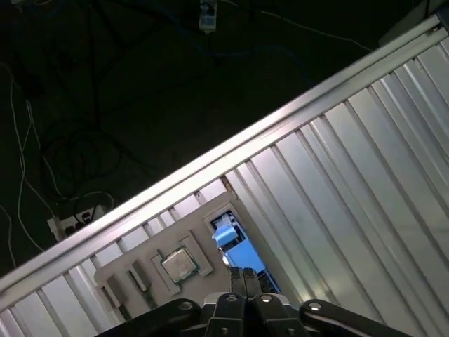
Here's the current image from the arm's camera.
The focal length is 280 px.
Please tell me the depth of the processor chip @ (179,266) as seen from the camera.
(A) 29 inches (B) 13 inches (C) 3 inches (D) 6 inches
Answer: (B) 13 inches
Is the breadth of the processor chip @ (179,266) smaller than 0.7 inches?
(A) Yes (B) No
Answer: (B) No
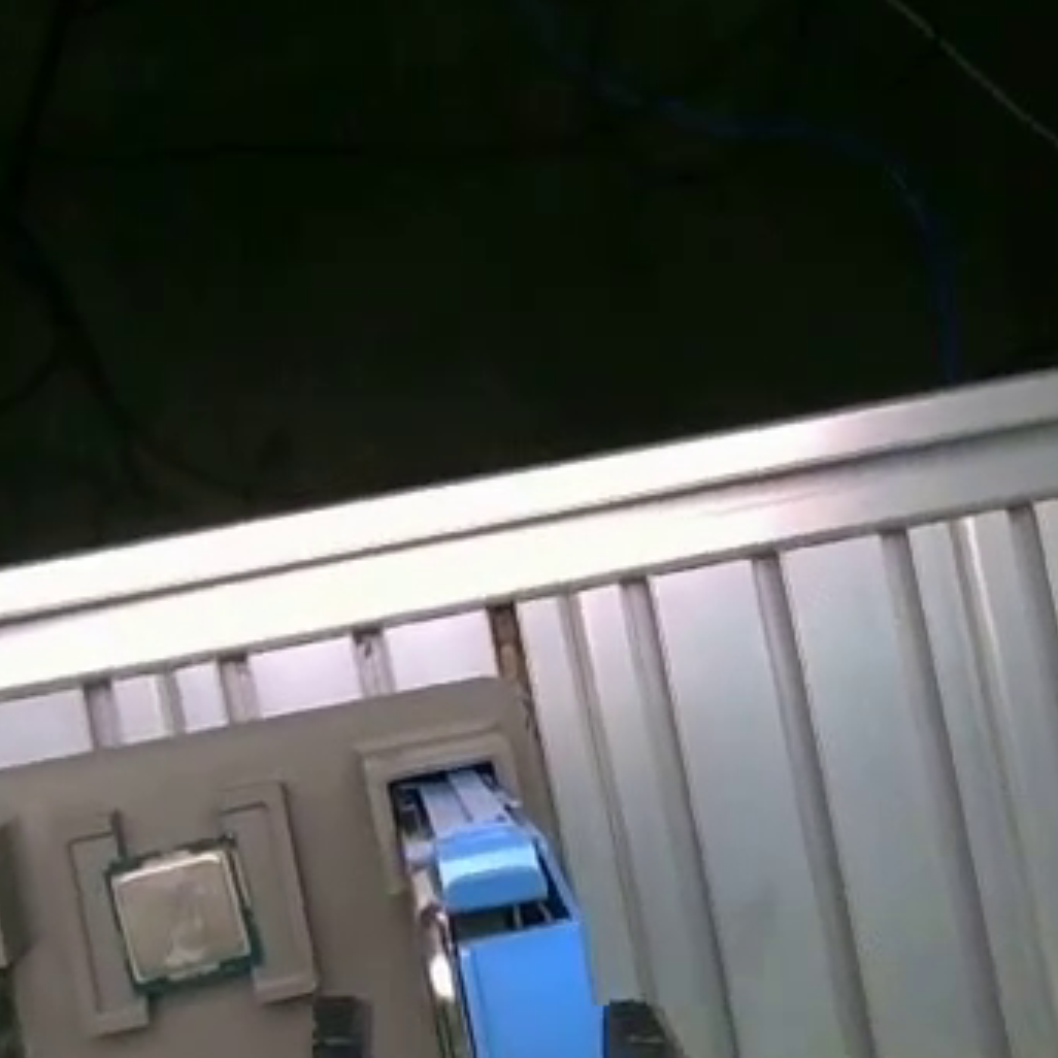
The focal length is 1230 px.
Please tell me the depth of the processor chip @ (180,907) as seen from the camera.
(A) 20 inches (B) 13 inches
Answer: (B) 13 inches
